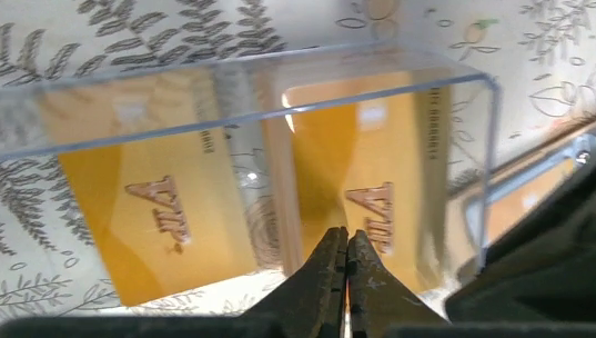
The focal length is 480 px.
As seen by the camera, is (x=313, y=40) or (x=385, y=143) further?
(x=313, y=40)

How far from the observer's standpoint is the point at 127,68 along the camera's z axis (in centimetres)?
16.4

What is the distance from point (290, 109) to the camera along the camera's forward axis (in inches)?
5.49

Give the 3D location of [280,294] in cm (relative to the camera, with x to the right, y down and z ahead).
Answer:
(-0.3, 2.4, 9.2)

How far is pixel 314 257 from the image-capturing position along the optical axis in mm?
114

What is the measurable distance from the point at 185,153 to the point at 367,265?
0.088 m

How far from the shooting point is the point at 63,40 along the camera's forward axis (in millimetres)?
157

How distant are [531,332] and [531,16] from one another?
191 millimetres

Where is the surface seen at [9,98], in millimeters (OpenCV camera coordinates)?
(-89, -22, 158)

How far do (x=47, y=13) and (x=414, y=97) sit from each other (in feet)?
0.374

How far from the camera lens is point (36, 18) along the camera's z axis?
6.02 inches

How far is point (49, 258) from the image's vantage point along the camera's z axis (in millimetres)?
185

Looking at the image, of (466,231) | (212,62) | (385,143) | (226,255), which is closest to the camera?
(385,143)

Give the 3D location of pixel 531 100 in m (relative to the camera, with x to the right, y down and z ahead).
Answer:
(0.105, -0.031, 0.205)

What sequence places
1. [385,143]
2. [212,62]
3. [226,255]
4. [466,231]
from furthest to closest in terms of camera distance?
[466,231] → [226,255] → [212,62] → [385,143]

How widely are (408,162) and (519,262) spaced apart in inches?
1.82

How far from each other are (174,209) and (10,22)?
7.6 centimetres

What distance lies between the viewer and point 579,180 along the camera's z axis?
0.125 m

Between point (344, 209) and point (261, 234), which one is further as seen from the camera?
point (261, 234)

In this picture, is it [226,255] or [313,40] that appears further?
[226,255]

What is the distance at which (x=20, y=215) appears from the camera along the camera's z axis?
0.576ft

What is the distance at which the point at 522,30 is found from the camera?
19.0 cm

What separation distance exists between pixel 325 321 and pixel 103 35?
4.88 inches
